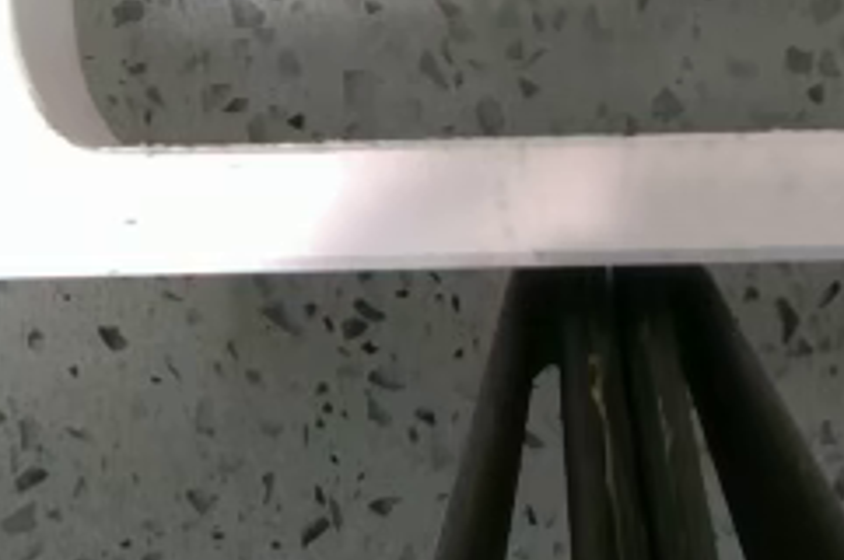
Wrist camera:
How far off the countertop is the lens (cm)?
13.6 cm
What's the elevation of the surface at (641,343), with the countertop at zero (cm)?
3.7 cm
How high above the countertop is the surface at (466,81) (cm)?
0.0 cm
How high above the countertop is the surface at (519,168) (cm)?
4.2 cm
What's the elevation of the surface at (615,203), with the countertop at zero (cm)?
4.5 cm
